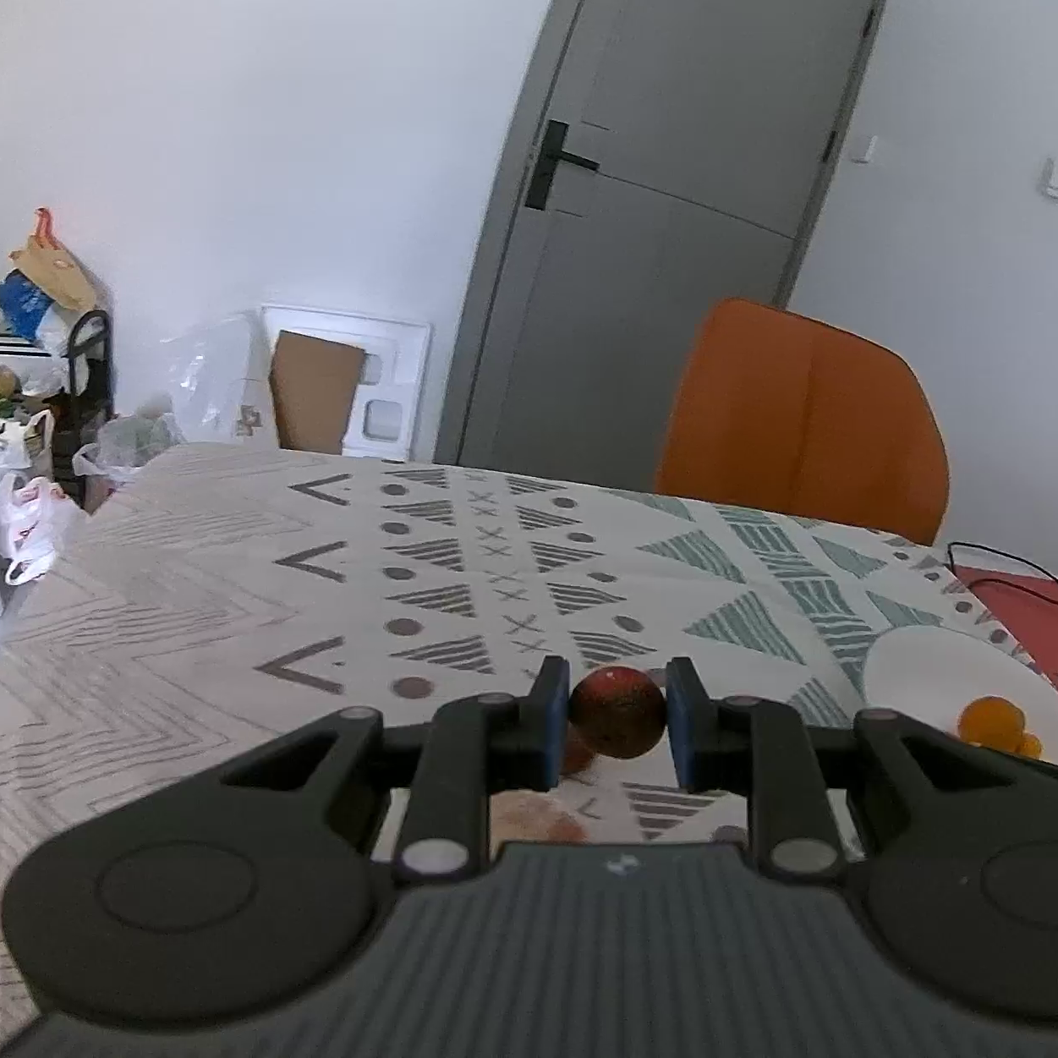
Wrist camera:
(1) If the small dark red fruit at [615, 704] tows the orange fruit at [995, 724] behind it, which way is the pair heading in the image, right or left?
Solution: left
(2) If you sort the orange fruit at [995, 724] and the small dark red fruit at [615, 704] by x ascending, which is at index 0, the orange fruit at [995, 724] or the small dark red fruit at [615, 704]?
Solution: the small dark red fruit
